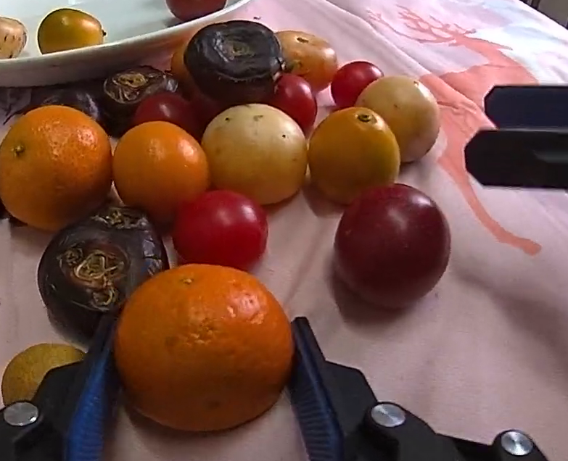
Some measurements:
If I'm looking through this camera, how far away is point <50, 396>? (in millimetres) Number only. 76
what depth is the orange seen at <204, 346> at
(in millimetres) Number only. 93
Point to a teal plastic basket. Not visible.
